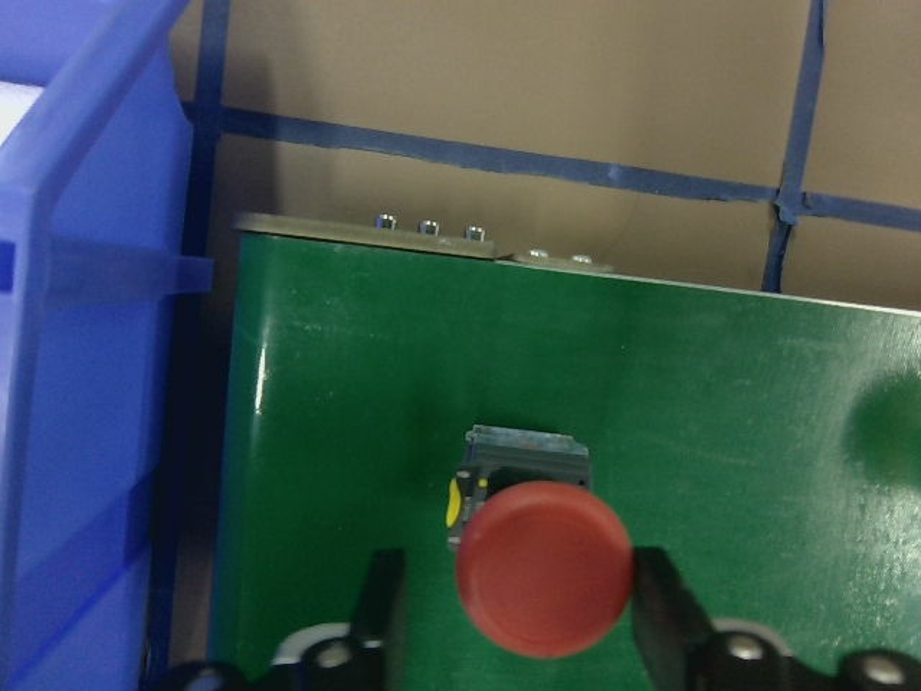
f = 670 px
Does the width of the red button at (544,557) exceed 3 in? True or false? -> false
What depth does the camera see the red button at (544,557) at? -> roughly 5.7 in
